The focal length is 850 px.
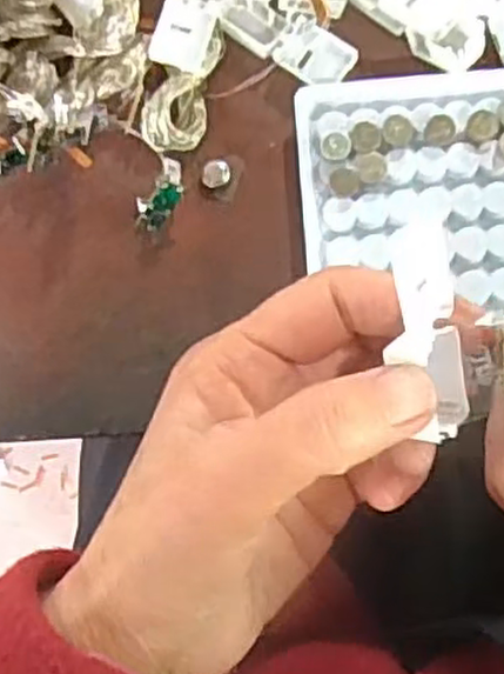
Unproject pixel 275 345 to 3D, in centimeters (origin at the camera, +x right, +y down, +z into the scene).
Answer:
(0.6, 0.2, 22.8)

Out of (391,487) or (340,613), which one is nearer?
(391,487)

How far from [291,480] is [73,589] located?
7.2cm

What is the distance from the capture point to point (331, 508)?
25.5cm

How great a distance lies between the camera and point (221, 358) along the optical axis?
0.229 meters

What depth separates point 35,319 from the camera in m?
0.329

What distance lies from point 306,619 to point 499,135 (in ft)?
0.781

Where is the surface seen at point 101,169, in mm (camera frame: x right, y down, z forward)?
(-58, -64, 338)

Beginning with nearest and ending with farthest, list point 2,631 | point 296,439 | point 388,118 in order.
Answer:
point 296,439, point 2,631, point 388,118

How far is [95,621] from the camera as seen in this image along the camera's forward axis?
21.8 centimetres

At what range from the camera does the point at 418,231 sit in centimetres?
31.8

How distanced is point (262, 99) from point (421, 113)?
62 millimetres

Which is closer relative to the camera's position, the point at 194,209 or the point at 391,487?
the point at 391,487

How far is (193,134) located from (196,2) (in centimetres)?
4.8

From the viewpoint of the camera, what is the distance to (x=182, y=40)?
0.322m

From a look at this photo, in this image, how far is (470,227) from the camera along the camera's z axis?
31.4 centimetres

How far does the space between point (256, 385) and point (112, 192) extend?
0.457 feet

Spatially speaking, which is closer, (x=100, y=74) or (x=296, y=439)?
(x=296, y=439)

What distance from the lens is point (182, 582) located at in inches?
8.04

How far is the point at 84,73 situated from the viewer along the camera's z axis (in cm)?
32.6

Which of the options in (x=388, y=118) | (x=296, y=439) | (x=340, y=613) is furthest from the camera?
(x=340, y=613)

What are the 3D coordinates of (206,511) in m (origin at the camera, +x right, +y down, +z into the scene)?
(-0.011, 0.041, 0.197)

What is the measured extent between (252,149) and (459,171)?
80 mm
